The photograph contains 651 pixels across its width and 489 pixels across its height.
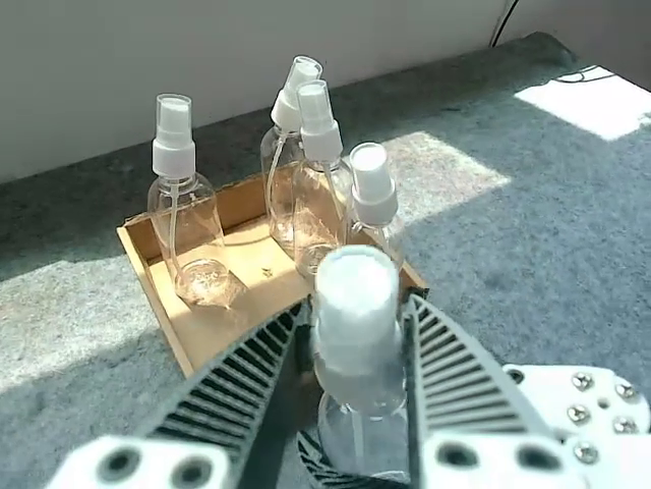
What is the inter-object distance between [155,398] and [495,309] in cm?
23.3

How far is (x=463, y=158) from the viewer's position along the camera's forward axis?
0.443 m

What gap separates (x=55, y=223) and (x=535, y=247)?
0.383 meters

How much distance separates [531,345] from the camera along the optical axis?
1.011 ft

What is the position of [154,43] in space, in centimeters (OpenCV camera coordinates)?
(-14.4, -16.9, 38.7)

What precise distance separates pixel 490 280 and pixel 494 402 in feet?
0.889

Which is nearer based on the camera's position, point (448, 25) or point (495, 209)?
point (495, 209)

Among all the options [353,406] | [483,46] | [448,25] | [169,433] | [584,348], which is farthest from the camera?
[483,46]

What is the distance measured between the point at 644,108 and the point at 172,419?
607 millimetres

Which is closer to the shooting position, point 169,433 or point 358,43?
point 169,433

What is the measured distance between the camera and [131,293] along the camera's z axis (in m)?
0.325

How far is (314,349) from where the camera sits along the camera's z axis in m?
0.122

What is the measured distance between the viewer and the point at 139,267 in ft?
0.951

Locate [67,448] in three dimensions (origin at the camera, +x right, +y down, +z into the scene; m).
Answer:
(-0.143, 0.113, 0.255)

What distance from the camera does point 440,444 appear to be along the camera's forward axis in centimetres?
7.6

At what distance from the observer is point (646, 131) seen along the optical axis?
0.483 metres

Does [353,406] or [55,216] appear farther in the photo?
[55,216]

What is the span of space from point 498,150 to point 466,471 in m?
0.429

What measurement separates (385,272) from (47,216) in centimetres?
35.5

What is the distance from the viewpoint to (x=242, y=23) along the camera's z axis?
0.416 meters

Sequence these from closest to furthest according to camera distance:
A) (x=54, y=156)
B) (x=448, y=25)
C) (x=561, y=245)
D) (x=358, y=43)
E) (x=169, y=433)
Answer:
(x=169, y=433) < (x=561, y=245) < (x=54, y=156) < (x=358, y=43) < (x=448, y=25)

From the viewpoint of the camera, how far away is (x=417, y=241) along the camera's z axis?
1.206 ft

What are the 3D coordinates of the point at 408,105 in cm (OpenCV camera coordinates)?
(9.1, -15.2, 50.2)
